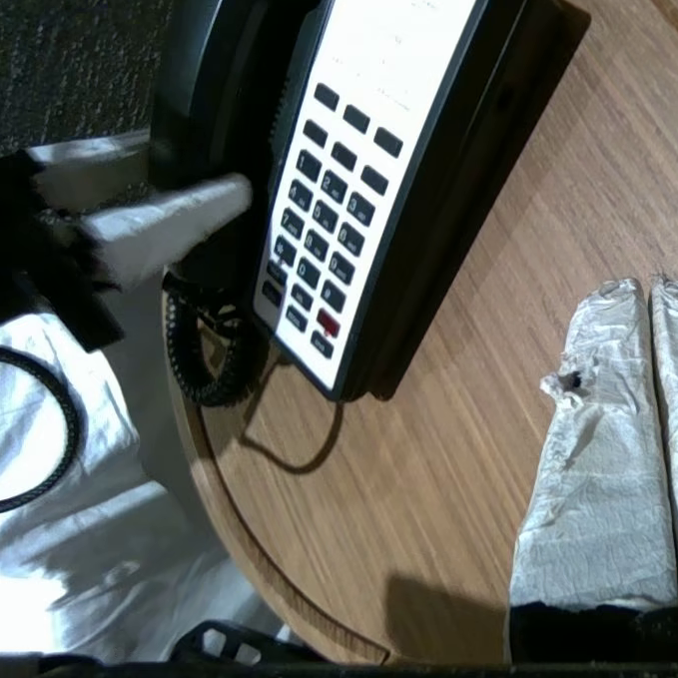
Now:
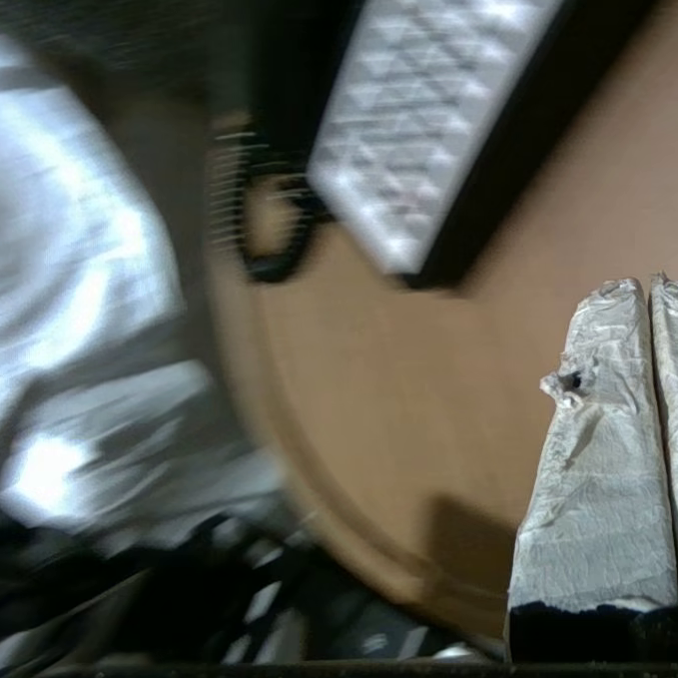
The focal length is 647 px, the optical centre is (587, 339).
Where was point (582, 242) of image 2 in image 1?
[479, 340]
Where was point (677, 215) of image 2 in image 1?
[552, 309]
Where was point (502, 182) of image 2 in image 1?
[401, 298]
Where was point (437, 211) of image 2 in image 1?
[346, 332]
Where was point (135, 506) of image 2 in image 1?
[113, 632]
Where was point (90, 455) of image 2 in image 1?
[63, 591]
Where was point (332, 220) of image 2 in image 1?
[262, 342]
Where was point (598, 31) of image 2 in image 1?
[460, 166]
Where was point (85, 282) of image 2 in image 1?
[40, 422]
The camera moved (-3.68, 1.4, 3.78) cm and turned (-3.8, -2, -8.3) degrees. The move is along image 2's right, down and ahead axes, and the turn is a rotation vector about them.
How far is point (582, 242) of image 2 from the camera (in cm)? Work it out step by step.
Match in image 1: (479, 340)
Lens distortion: small
Without the rotation = (479, 340) rotated by (3.8, 2, 8.3) degrees = (506, 283)
Disparity in x = 506 − 582 = -76 px
Pixels from centre = 506 − 587 = -81 px
Depth = (focal length × move right − pixels from centre × move ahead) / disparity = (647 × (-3.68) − (-81) × 3.78) / (-76) = (-2380.96 − (-306.18)) / (-76) = -2074.78 / (-76) = 27.3 cm
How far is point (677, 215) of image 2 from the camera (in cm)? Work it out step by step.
Match in image 1: (552, 309)
Lens distortion: small
Without the rotation = (552, 309) rotated by (3.8, 2, 8.3) degrees = (582, 263)
Disparity in x = 582 − 677 = -95 px
Pixels from centre = 582 − 587 = -5 px
Depth = (focal length × move right − pixels from centre × move ahead) / disparity = (647 × (-3.68) − (-5) × 3.78) / (-95) = (-2380.96 − (-18.9)) / (-95) = -2362.06 / (-95) = 24.9 cm
